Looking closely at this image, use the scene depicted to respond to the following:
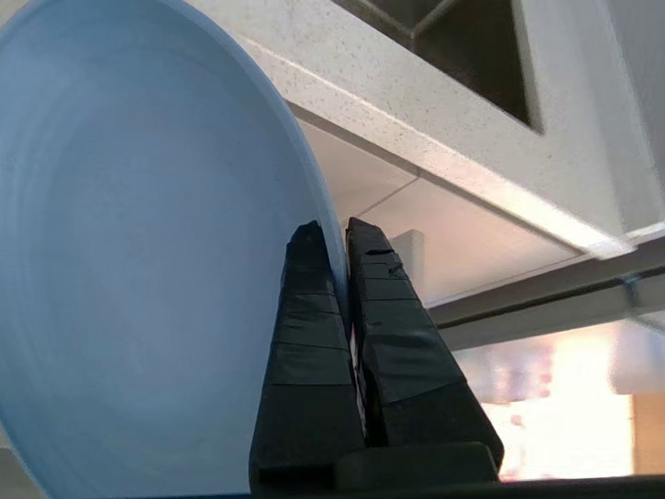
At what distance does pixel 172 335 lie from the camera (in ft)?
0.575

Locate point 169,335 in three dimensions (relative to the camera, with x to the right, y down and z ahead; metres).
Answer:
(-0.065, 0.034, 0.176)

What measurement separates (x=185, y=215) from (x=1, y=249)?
0.089 meters

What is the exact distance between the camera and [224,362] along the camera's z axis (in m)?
0.166

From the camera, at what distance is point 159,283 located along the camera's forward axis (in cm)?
17.6

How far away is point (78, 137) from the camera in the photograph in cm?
17.5

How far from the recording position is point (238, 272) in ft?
0.530

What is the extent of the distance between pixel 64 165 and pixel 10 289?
59 mm

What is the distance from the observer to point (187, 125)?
0.159 m

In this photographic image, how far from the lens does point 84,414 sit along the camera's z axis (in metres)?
0.183

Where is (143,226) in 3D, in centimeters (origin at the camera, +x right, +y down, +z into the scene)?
(-7.5, -0.9, 17.5)

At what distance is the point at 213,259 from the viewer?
166 millimetres

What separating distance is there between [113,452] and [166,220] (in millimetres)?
98

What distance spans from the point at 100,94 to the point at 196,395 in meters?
0.122

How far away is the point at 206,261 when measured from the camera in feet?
0.549

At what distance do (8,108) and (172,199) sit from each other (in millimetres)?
78

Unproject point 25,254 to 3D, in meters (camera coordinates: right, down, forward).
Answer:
(-0.133, 0.002, 0.187)
